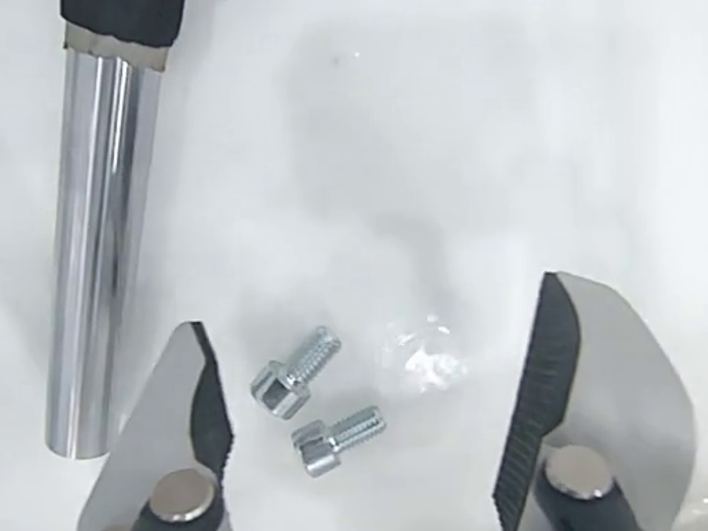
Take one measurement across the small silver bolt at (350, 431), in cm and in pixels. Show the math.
Real size ~ 2.3 cm
Edges: (302, 456), (383, 415)
Size in the image = sqrt((383 - 302)**2 + (456 - 415)**2) = 91 px
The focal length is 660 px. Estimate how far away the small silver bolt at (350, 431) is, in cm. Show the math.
Depth = focal length * real size / size in the image = 660 * 2.3 / 91 = 16.7 cm
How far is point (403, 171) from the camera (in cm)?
14.2
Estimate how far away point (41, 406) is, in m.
0.16
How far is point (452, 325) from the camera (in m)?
0.16
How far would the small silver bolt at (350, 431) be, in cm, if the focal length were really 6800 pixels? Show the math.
Depth = focal length * real size / size in the image = 6800 * 2.3 / 91 = 171.9 cm
